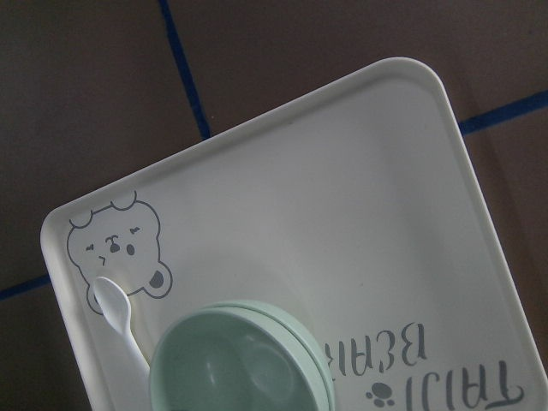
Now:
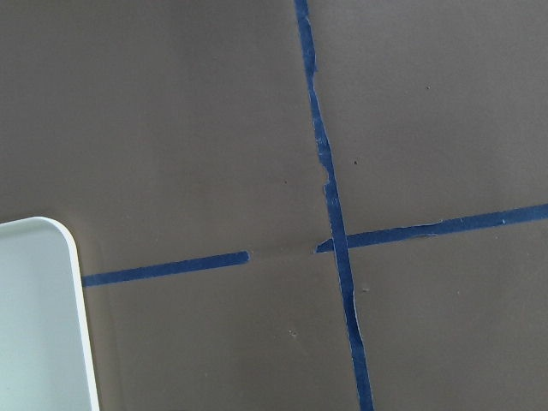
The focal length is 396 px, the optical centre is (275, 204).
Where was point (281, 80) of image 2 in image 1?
out of view
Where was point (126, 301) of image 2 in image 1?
[520, 142]
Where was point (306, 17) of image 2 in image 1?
out of view
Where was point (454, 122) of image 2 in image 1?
out of view
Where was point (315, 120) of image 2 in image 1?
out of view
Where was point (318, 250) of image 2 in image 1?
out of view
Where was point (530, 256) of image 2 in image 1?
out of view
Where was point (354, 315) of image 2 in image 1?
out of view
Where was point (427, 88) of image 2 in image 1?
out of view
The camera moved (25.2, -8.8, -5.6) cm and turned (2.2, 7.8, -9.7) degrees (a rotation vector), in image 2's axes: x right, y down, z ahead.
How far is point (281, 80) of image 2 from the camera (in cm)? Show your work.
In image 1: out of view, so can't triangulate
Depth by eye: about 31.1 cm
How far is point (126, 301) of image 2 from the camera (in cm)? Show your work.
In image 1: (520, 142)
Lens distortion: small
With the camera's turn undone = (520, 142) rotated by (-2.2, -7.8, 9.7) degrees = (455, 196)
Parallax in x = 455 - 126 = 329 px
Pixels from centre = 455 - 275 = 180 px
Depth = (focal length * move right - pixels from centre * move ahead) / parallax = (396 * 25.2 - 180 * (-5.6)) / 329 = (9979.2 - (-1008)) / 329 = 10987.2 / 329 = 33.4 cm
